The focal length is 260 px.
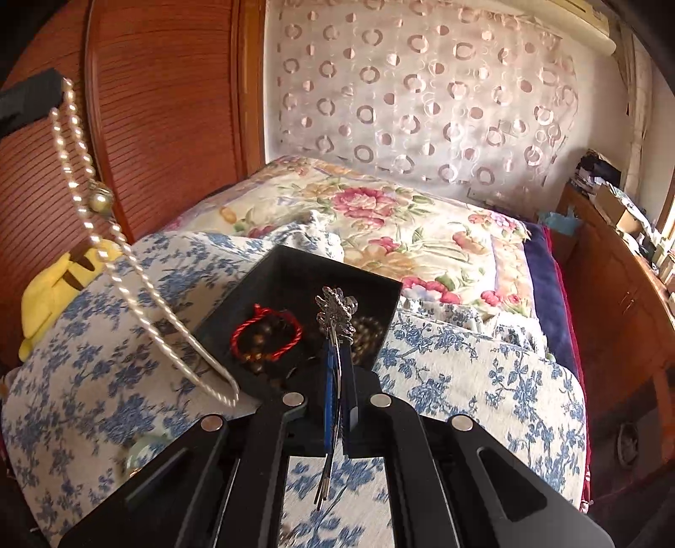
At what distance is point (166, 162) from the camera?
2.510 ft

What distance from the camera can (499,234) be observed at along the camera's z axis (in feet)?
3.117

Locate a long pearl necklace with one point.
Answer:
(101, 202)

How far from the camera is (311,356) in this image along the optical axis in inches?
8.10

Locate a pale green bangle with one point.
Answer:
[144,449]

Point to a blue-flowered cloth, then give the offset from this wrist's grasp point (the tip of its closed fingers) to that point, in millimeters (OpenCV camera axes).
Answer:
[485, 380], offset (142, 55, 77)

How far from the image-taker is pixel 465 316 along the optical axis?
1.741 feet

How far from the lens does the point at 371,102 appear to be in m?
1.522

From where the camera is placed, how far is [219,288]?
0.913 ft

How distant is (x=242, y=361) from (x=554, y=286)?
103.8 centimetres

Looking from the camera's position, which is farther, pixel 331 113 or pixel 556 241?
pixel 331 113

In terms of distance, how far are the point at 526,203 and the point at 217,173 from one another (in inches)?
79.84

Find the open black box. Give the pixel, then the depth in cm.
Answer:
(295,266), 24.6 cm

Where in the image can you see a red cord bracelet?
[267,337]

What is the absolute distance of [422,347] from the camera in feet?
0.773

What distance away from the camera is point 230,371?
6.37 inches

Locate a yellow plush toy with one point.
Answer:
(51, 291)

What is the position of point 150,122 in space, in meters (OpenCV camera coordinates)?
(-0.660, -0.576, 0.609)

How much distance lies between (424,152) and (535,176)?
868 mm

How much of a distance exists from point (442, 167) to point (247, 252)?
1.694 metres

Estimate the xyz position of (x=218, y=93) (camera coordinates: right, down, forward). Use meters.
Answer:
(-0.519, -0.841, 0.826)

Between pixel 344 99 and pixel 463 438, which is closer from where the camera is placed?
pixel 463 438

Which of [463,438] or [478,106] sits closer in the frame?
[463,438]
